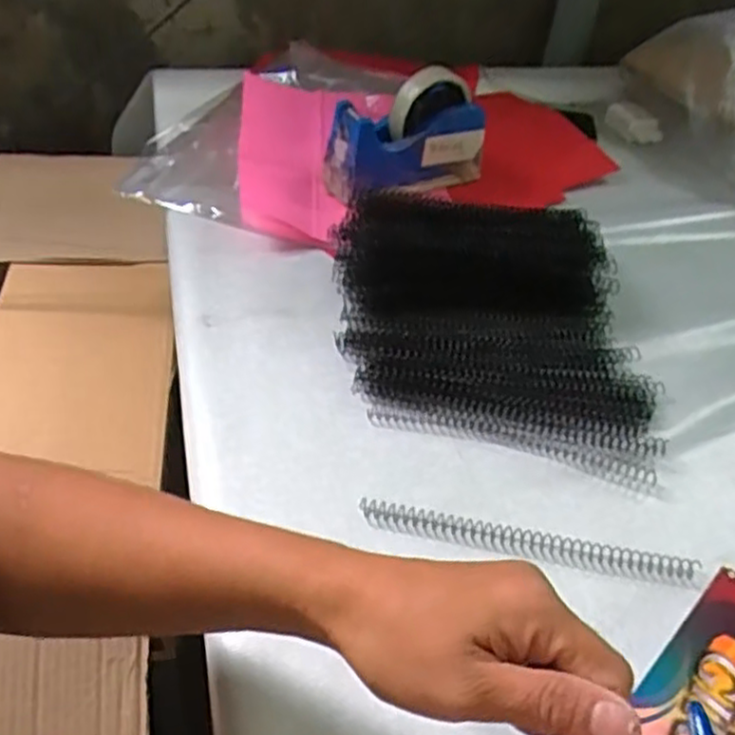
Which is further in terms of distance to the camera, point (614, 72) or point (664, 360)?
point (614, 72)

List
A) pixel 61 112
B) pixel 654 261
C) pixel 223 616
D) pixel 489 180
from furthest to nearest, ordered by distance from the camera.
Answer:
pixel 61 112
pixel 489 180
pixel 654 261
pixel 223 616

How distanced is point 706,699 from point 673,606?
0.07m

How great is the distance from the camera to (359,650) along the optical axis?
26.7 cm

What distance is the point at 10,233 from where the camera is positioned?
32.96 inches

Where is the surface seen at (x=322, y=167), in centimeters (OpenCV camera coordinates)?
(-4.7, -20.7, 73.9)

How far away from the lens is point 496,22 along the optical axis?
3.737ft

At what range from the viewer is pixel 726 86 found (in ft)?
2.57

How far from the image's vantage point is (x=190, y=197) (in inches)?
28.12

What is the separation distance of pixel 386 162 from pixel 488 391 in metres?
0.29

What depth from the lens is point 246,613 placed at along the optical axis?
29.8 centimetres

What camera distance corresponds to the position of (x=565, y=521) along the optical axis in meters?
0.47

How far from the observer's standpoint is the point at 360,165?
70.8 centimetres

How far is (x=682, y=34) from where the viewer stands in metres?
0.87

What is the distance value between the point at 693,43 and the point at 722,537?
655 mm

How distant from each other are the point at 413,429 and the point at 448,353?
0.236 feet

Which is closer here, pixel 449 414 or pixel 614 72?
pixel 449 414

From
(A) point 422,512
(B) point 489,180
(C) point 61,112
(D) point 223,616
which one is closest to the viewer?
(D) point 223,616

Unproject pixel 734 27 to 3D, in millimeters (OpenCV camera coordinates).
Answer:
(426, -395, 829)

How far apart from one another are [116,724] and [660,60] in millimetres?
929

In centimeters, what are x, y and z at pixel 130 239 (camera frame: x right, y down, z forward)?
(-26.7, -14.4, 80.4)

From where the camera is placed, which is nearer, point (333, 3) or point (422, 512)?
point (422, 512)

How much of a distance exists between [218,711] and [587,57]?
1105 mm
